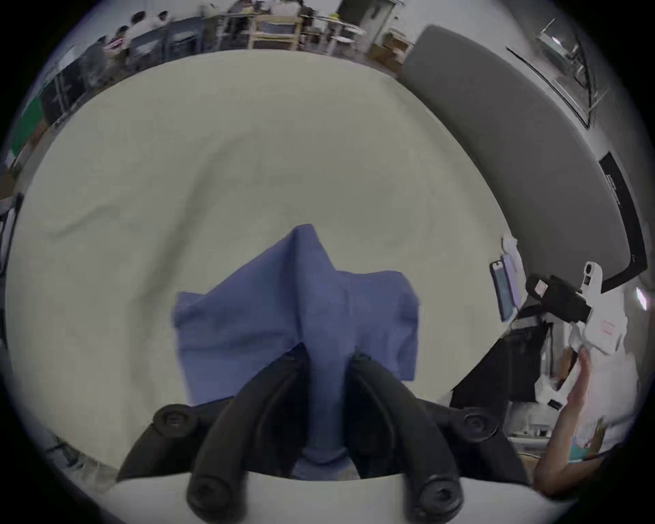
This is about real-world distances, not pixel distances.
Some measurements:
Euclidean the point at (419, 188)–the point at (428, 170):
11 cm.
which farther the point at (430, 300) or the point at (428, 170):
The point at (428, 170).
farther object (the point at (419, 188) | the point at (345, 219)):
The point at (419, 188).
relative depth the point at (486, 267) wrt the point at (368, 194):
5 cm.
the point at (332, 205) depth value:
29 cm.
the point at (486, 267) / the point at (368, 194) distance:
35 cm.
